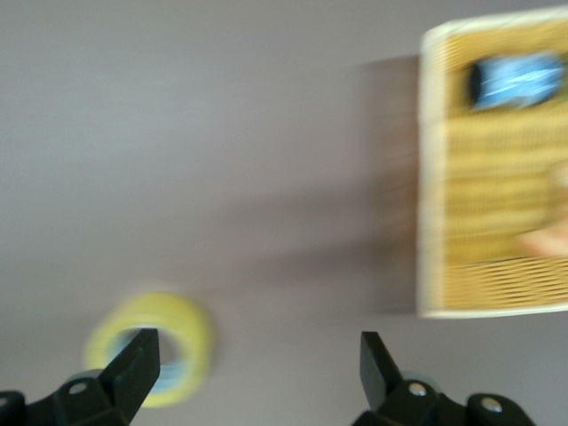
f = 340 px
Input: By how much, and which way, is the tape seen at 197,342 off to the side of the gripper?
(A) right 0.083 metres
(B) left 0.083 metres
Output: (B) left 0.083 metres
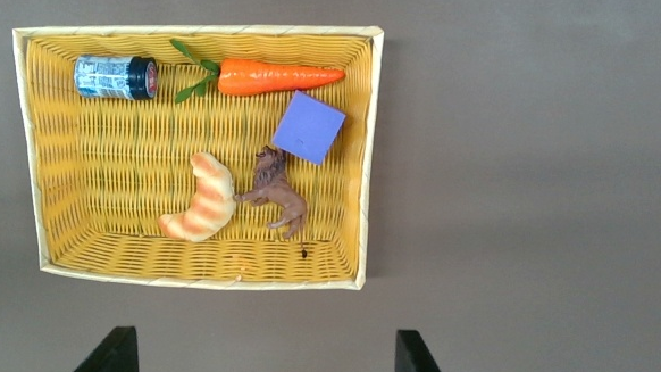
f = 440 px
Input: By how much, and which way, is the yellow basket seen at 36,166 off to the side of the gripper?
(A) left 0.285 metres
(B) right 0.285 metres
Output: (A) left 0.285 metres
